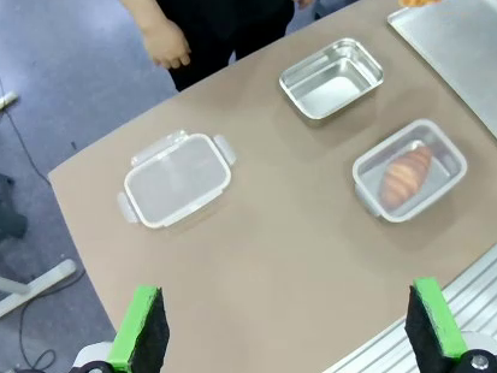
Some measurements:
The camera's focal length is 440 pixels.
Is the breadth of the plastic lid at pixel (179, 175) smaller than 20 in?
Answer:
yes
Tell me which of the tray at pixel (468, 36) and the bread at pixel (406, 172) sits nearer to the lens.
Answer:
the bread
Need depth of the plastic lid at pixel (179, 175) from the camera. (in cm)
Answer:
roughly 79.3 cm
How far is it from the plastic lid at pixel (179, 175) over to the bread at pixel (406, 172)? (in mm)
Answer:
roughly 412 mm
